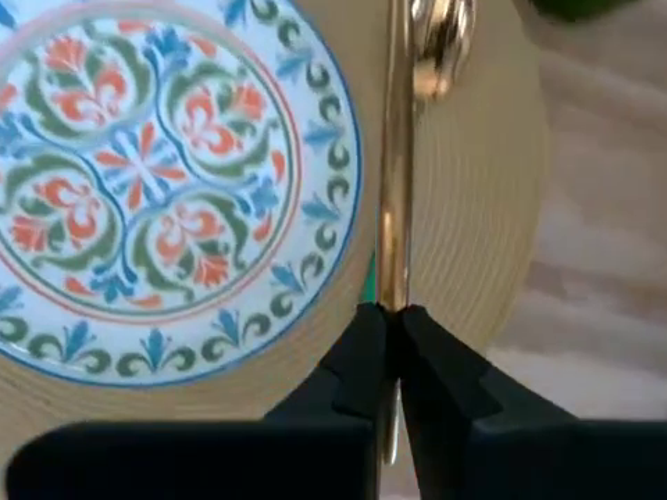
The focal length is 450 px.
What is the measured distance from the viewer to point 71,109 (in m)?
0.207

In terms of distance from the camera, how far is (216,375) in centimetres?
21.3

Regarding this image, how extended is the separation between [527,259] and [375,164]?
9.6cm

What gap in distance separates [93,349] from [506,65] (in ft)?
0.796

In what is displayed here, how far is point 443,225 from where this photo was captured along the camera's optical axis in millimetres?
230

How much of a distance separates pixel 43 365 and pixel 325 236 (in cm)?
13.8

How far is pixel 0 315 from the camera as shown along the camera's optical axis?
20.5cm

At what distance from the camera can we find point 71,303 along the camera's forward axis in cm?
21.2

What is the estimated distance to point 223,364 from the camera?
21.1 cm

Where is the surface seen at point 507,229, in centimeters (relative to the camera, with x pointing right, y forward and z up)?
(9.2, 23.3, 1.1)

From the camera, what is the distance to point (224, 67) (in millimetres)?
211

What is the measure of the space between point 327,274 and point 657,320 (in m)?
0.192

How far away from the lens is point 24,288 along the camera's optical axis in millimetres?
209

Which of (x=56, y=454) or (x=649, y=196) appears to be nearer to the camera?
(x=56, y=454)

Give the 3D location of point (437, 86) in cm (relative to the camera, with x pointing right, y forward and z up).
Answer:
(5.2, 22.1, 8.1)

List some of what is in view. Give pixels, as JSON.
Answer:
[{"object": "gold spoon", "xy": [395, 154]}]

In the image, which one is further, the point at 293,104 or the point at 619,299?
the point at 619,299

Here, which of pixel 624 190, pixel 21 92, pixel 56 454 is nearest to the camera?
pixel 56 454
